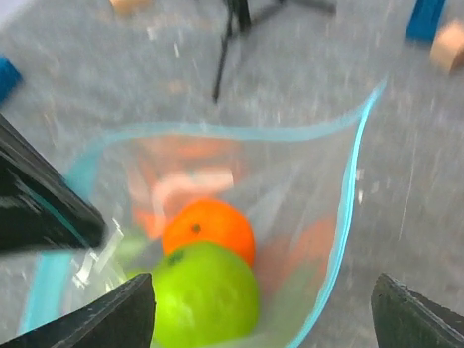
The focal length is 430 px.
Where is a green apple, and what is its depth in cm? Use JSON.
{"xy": [206, 291], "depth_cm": 27.1}
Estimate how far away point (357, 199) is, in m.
0.41
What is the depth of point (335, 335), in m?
0.36
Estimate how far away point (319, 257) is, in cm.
38.3
